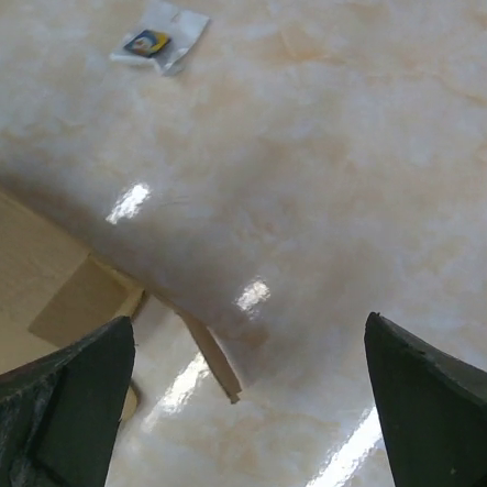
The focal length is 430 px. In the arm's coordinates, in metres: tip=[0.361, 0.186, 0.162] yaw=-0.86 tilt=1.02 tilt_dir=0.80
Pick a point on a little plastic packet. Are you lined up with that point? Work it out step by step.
Little plastic packet: at (181, 24)
Going straight down, the gripper lands at: (281, 326)
Error right in the image: about -0.074 m
Error up in the image: about 0.223 m
Image right, in the arm's axes = (cos(yaw), sin(yaw)) = (cos(-0.86), sin(-0.86)) = (0.652, -0.758)
Image up, in the arm's axes = (-sin(yaw), cos(yaw)) = (0.758, 0.652)
Move = error right * image right + error up * image up = -0.074 * (0.652, -0.758) + 0.223 * (0.758, 0.652) = (0.121, 0.201) m
Target = tip + move = (0.361, 0.186) + (0.121, 0.201) = (0.482, 0.387) m
Distance to move = sqrt(0.121^2 + 0.201^2) = 0.235 m
Lined up (within 0.02 m)? 0.235 >= 0.02, so no
